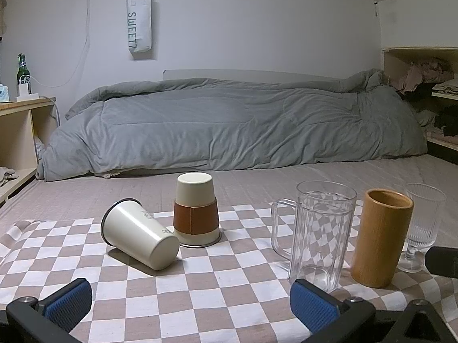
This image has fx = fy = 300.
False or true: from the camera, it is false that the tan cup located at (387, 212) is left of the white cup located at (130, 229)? True
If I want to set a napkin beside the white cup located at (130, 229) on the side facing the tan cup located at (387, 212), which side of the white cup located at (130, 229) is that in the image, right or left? Right
